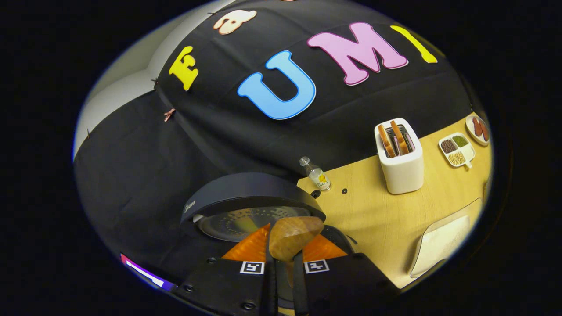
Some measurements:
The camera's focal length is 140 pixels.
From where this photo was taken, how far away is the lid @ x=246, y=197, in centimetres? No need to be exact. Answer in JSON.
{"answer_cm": 12}
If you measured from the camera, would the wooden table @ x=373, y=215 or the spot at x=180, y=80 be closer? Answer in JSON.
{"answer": "wooden table @ x=373, y=215"}
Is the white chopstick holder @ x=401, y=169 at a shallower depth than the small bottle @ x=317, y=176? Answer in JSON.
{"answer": true}
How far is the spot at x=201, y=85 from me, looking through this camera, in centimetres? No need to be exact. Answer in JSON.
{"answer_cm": 58}
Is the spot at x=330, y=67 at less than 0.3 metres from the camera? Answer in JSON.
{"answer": false}
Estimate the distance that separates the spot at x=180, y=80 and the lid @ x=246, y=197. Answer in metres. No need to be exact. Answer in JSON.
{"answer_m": 0.93}
